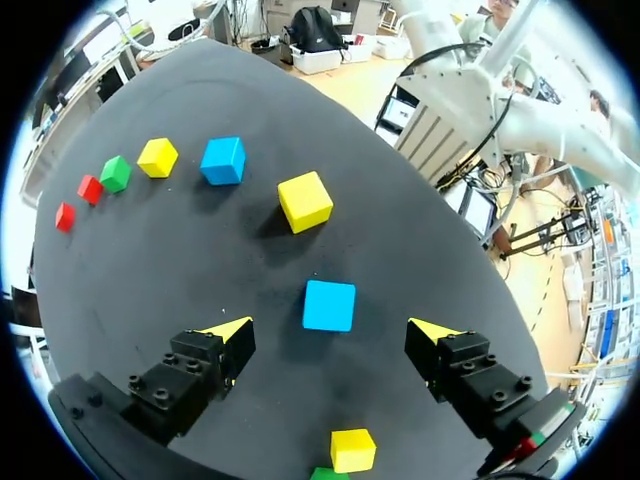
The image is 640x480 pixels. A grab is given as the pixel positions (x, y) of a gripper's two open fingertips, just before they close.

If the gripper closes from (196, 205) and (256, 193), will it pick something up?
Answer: No

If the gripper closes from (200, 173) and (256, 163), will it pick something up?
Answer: Yes

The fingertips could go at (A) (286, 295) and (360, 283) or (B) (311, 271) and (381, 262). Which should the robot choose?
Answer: A

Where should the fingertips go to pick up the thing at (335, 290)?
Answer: [[289, 302], [360, 307]]

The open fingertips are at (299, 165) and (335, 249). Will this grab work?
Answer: Yes

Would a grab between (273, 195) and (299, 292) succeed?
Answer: No

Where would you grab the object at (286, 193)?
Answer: [[273, 221], [333, 196]]

